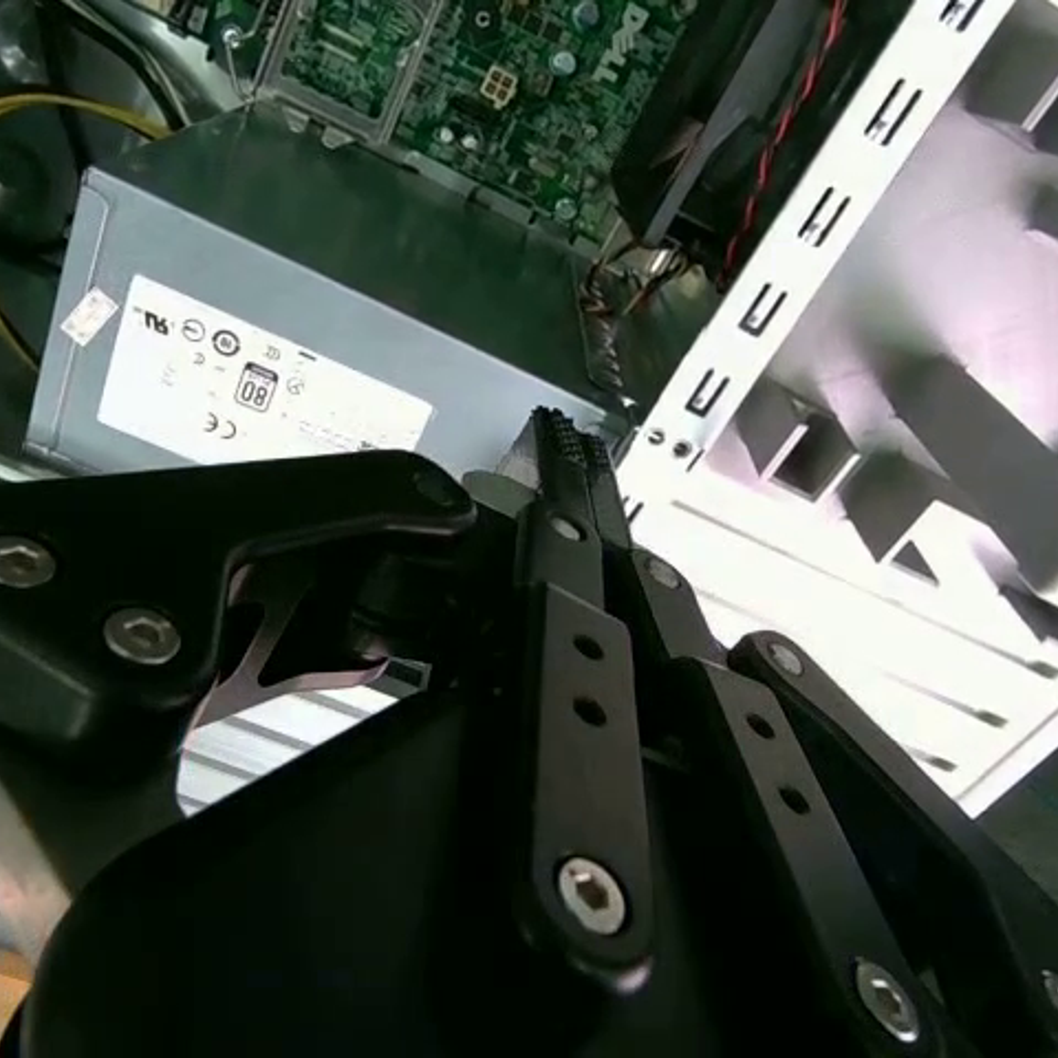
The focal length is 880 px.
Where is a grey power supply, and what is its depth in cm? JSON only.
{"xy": [276, 296], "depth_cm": 20.7}
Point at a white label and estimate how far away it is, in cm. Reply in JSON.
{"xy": [93, 309], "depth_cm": 21.0}
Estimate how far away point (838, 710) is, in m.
0.11
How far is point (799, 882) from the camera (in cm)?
7.2
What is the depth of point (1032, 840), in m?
1.78
